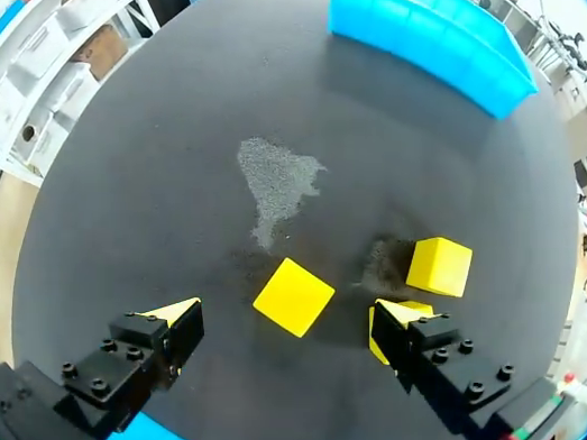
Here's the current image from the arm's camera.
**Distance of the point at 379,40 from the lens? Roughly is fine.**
About 17 cm.

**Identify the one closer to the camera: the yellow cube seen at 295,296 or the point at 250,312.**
The yellow cube seen at 295,296.

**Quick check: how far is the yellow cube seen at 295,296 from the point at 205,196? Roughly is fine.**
About 9 cm.

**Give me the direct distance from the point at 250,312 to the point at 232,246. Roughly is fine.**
About 4 cm.

